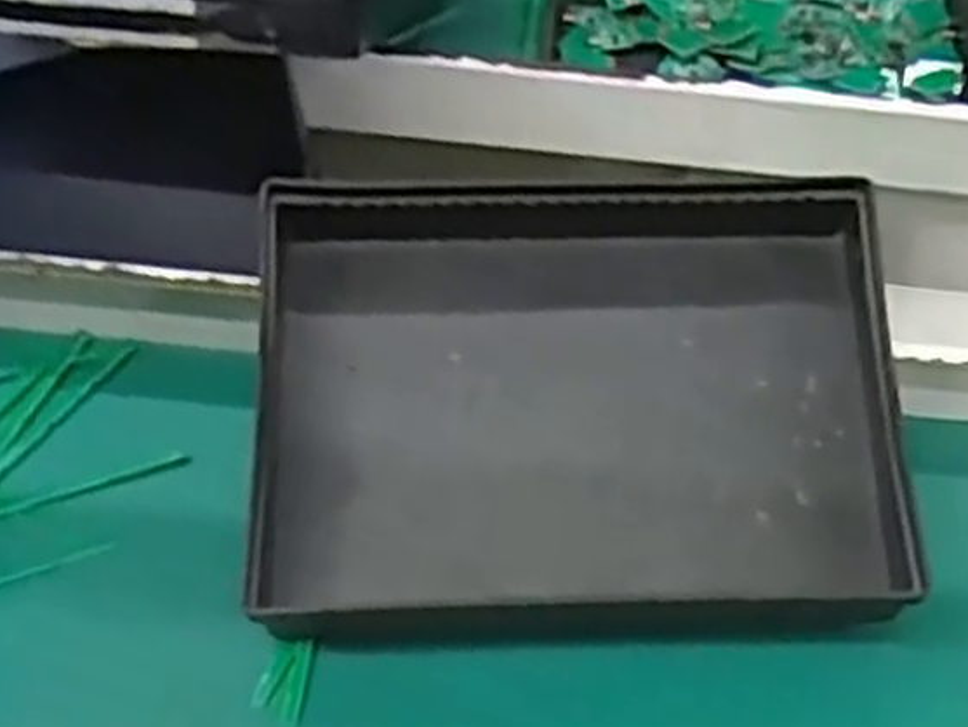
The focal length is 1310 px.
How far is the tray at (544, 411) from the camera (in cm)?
47.0
